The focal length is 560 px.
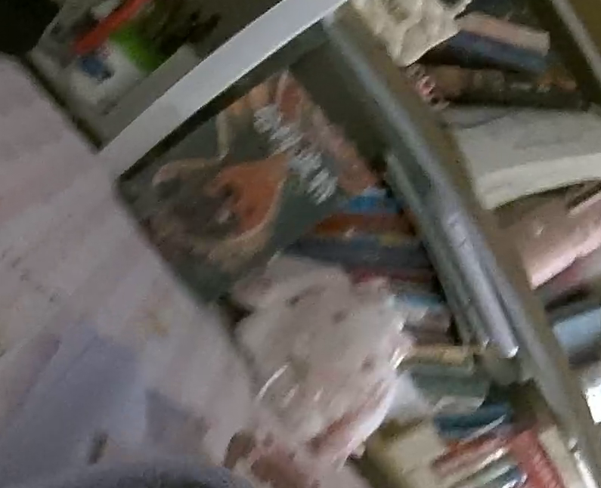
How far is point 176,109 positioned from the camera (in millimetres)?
611

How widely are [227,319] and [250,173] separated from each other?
0.174 m

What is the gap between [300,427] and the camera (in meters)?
0.617

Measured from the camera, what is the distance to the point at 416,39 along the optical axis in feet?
1.987

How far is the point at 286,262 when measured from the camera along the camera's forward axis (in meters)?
0.662

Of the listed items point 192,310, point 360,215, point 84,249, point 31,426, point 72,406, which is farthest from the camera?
point 360,215

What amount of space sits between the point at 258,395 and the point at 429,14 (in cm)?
47.1

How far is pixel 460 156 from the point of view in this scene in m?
0.625

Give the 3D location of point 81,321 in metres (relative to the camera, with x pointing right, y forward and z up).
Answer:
(-0.168, 0.411, -0.055)

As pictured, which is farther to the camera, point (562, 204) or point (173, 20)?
point (173, 20)

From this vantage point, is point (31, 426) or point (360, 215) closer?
point (31, 426)

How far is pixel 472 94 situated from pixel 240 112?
0.285 metres

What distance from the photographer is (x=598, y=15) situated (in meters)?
0.623

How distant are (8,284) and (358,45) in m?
0.488

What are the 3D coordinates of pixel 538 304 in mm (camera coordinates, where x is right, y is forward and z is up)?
(301, 671, -65)

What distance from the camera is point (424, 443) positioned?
0.765 metres

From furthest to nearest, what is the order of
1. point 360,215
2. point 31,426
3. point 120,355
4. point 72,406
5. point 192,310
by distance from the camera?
point 360,215
point 192,310
point 120,355
point 72,406
point 31,426

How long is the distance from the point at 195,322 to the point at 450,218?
0.300m

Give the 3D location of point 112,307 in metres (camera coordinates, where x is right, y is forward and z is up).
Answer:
(-0.160, 0.463, -0.050)

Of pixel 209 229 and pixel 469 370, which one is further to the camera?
pixel 469 370

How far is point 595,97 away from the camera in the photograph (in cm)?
68.3

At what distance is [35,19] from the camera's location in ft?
1.933

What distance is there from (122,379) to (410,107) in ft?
1.411
